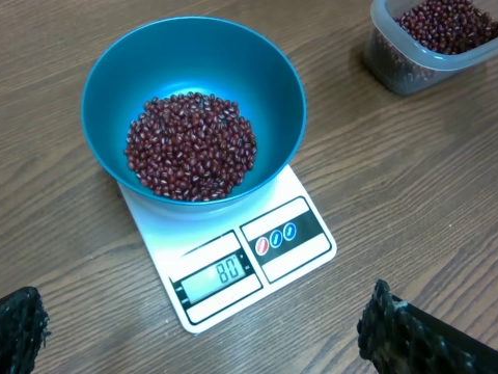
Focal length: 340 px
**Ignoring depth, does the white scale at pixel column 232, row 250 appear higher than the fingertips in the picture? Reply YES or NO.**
YES

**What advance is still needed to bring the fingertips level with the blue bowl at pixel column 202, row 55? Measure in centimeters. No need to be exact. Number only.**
26

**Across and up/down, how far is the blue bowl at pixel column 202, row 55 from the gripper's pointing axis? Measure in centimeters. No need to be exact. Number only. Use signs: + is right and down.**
-1, -5

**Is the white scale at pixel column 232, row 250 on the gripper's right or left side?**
right

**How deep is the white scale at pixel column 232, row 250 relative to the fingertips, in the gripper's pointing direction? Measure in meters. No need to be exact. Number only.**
0.17

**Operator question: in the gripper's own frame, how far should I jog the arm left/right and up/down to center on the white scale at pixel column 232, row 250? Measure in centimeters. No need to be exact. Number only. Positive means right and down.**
2, 10

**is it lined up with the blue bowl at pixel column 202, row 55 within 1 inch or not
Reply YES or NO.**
NO

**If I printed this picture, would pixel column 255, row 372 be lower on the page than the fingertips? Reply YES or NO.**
YES

